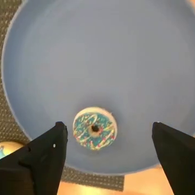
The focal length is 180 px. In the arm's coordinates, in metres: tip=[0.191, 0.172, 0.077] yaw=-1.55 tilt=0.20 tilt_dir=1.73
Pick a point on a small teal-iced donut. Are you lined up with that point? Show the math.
Small teal-iced donut: at (94, 129)
Where the gripper would land: (119, 88)
Gap right in the picture ≈ -0.024 m
Gap up in the picture ≈ -0.047 m
Picture right, in the arm's axes = (cos(yaw), sin(yaw)) = (cos(-1.55), sin(-1.55)) = (0.021, -1.000)
Picture up, in the arm's axes = (-sin(yaw), cos(yaw)) = (1.000, 0.021)
Move = gap right × picture right + gap up × picture up = -0.024 × (0.021, -1.000) + (-0.047) × (1.000, 0.021) = (-0.048, 0.023) m
Target = tip + move = (0.191, 0.172) + (-0.048, 0.023) = (0.143, 0.195) m
Length of the move = √((-0.048)² + 0.023²) = 0.053 m
Lined up (within 0.02 m)? 0.053 ≥ 0.02, so no
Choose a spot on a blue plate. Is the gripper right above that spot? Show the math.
Blue plate: at (137, 59)
Where the gripper would land: (119, 88)
Gap right in the picture ≈ 0.016 m
Gap up in the picture ≈ 0.030 m
Picture right, in the arm's axes = (cos(yaw), sin(yaw)) = (cos(-1.55), sin(-1.55)) = (0.021, -1.000)
Picture up, in the arm's axes = (-sin(yaw), cos(yaw)) = (1.000, 0.021)
Move = gap right × picture right + gap up × picture up = 0.016 × (0.021, -1.000) + 0.030 × (1.000, 0.021) = (0.030, -0.015) m
Target = tip + move = (0.191, 0.172) + (0.030, -0.015) = (0.221, 0.157) m
Length of the move = √(0.030² + (-0.015)²) = 0.034 m
Lined up (within 0.02 m)? 0.034 ≥ 0.02, so no
